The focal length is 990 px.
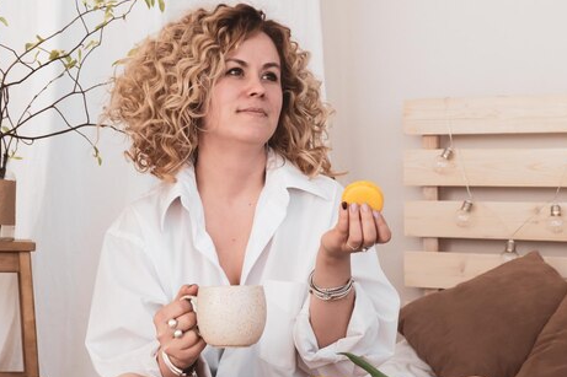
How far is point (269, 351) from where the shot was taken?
1763 mm

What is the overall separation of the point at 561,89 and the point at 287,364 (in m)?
1.65

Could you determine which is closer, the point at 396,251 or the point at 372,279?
the point at 372,279

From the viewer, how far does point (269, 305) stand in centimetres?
177

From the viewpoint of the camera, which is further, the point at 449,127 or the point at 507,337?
the point at 449,127

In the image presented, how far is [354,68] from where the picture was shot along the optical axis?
341 cm

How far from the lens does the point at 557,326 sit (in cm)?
253

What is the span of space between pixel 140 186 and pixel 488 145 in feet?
4.01

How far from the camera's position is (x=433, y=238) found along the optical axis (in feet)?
10.4

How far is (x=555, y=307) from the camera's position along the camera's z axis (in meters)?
2.65

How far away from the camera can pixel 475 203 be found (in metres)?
3.05

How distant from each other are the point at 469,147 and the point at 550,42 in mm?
408

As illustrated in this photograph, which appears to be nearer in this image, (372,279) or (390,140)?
(372,279)

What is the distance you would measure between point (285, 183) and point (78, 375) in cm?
85

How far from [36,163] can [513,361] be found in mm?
1288

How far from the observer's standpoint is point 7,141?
2304 mm

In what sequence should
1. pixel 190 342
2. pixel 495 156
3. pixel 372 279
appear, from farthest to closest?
pixel 495 156 → pixel 372 279 → pixel 190 342

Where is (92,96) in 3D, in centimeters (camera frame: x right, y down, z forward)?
(-46, -22, 240)

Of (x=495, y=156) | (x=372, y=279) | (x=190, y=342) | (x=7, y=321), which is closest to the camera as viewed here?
(x=190, y=342)

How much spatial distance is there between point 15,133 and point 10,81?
0.49 ft

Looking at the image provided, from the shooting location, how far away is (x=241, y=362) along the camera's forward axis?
68.7 inches

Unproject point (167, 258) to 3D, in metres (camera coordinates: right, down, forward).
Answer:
(-0.21, 0.13, 1.83)

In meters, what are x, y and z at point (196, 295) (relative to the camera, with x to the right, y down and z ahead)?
(-0.13, 0.16, 1.48)
